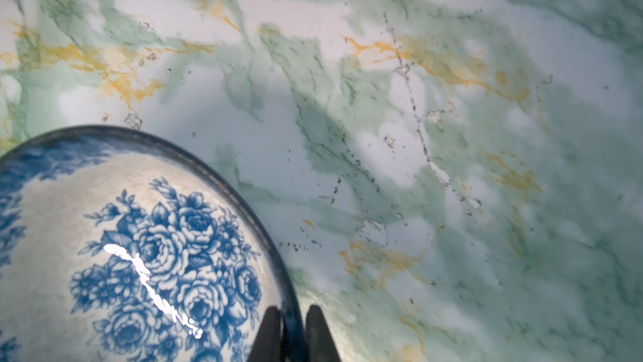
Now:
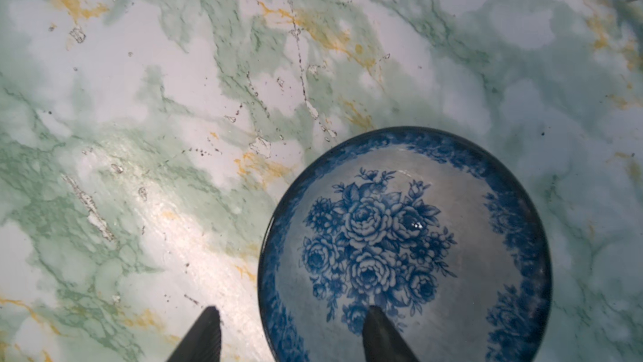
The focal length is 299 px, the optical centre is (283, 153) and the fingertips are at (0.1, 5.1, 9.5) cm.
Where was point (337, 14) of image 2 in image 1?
[461, 33]
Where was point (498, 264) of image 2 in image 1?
out of view
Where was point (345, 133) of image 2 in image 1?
[494, 201]
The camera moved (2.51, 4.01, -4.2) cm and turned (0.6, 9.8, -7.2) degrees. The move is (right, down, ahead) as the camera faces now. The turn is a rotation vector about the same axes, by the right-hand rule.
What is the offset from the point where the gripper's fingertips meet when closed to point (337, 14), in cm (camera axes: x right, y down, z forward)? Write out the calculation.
In image 1: (461, 33)
Lens distortion: small
Corrected for the turn = (461, 33) rotated by (-0.6, -9.8, 7.2) degrees = (409, 65)
Disparity in x = 409 - 337 = 72 px
Pixels from centre = 409 - 283 = 126 px
Depth = (focal length * move right - pixels from centre * move ahead) / disparity = (299 * 2.51 - 126 * (-4.2)) / 72 = (750.49 - (-529.2)) / 72 = 1279.69 / 72 = 17.8 cm
Right of the camera ~ 3.2 cm
Down from the camera ~ -7.7 cm
From the fingertips = (right, down, depth) - fingertips = (3.2, -7.7, 17.8) - (0.1, 5.1, 9.5) = (3.1, -12.8, 8.3) cm
Is that point where the fingertips would close? no
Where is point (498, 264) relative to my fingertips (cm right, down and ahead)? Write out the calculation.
In image 1: out of view, so can't triangulate
Estimated depth ~ 13.9 cm
Right of the camera ~ 10.0 cm
Down from the camera ~ 4.9 cm
From the fingertips = (right, down, depth) - fingertips = (10.0, 4.9, 13.9) - (0.1, 5.1, 9.5) = (9.9, -0.2, 4.4) cm
Is that point where the fingertips would close? no
